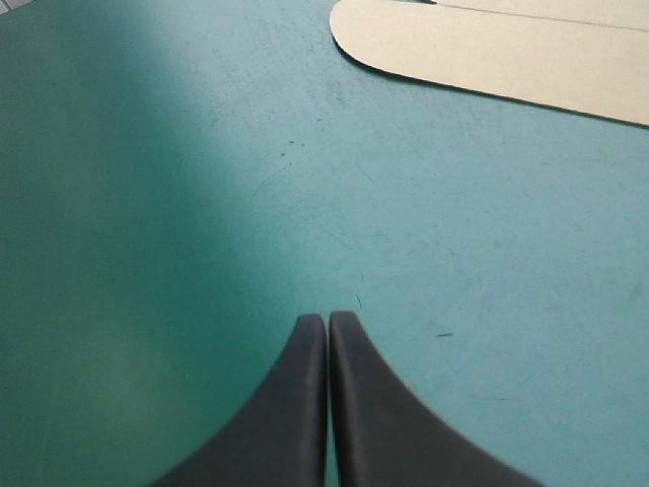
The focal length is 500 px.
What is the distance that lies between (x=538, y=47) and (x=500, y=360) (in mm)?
256

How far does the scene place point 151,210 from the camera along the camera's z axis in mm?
361

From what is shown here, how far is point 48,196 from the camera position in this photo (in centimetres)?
38.9

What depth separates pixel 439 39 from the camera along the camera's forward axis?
0.418 meters

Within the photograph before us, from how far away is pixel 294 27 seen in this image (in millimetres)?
464

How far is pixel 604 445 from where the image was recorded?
229 millimetres

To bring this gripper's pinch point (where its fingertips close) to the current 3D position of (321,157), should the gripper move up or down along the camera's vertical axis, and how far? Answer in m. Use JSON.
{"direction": "up", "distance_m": 0.076}

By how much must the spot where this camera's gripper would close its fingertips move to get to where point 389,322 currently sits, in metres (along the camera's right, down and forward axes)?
(0.037, 0.026, 0.160)

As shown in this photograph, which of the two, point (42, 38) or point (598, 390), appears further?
point (42, 38)

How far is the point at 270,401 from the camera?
0.262 ft

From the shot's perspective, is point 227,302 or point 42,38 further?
point 42,38

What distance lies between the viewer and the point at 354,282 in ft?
0.980

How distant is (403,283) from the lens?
0.293 metres

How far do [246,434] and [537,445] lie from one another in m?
0.211

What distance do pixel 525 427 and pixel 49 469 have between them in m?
0.242

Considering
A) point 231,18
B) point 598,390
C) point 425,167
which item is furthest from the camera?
point 231,18

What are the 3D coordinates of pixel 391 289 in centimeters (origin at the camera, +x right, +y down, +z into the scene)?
(4.1, 4.1, 29.2)

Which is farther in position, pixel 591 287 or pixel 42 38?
pixel 42 38

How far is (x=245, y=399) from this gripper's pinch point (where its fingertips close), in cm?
16.7

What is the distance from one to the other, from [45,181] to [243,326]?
223mm

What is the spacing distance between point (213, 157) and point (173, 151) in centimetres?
3.6

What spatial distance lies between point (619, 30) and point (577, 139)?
121 millimetres

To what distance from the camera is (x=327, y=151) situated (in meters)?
0.365

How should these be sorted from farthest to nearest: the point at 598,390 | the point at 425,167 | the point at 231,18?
the point at 231,18
the point at 425,167
the point at 598,390

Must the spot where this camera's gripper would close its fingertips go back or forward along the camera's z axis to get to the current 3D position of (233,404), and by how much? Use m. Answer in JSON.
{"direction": "forward", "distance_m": 0.148}

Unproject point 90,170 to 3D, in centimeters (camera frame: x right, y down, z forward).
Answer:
(-18.1, -3.8, 39.7)

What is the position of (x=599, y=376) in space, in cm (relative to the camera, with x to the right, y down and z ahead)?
(13.6, 7.7, 24.7)
